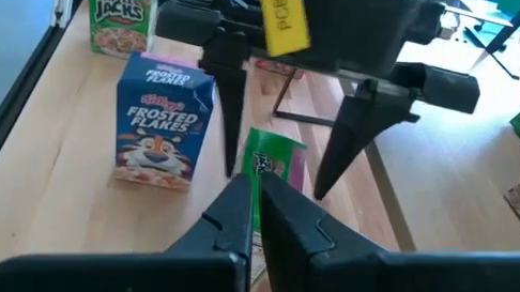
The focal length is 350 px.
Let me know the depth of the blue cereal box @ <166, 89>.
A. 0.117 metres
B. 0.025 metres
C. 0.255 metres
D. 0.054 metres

C

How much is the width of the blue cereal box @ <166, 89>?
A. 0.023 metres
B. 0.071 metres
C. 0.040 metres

B

